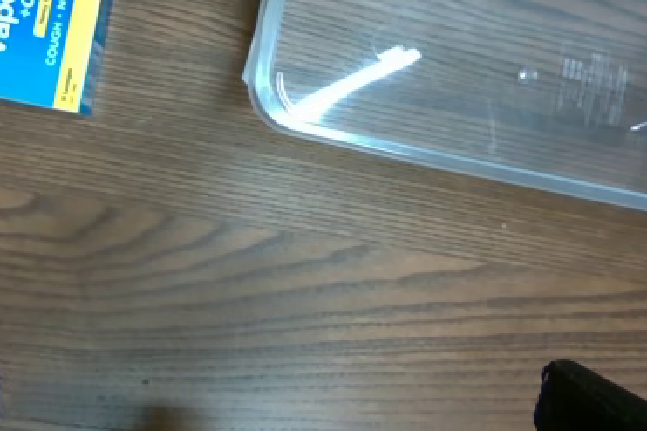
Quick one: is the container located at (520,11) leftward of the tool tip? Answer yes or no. No
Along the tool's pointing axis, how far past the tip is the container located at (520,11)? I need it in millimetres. 263 millimetres
